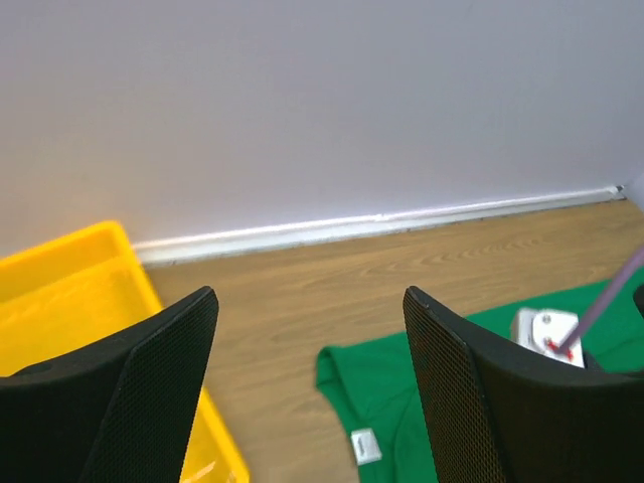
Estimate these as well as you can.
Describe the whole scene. A yellow plastic container and a piece of green fabric with a small white tag lie on a brown wood-look surface in front of a plain pale wall. Two black gripper fingers reach in from the bottom of the view. At the right edge is a white and black object with a thin purple-grey bar.
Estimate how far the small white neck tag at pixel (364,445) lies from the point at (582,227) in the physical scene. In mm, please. 567 mm.
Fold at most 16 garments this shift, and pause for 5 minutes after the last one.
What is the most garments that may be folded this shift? 16 garments
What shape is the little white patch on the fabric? Roughly rectangular.
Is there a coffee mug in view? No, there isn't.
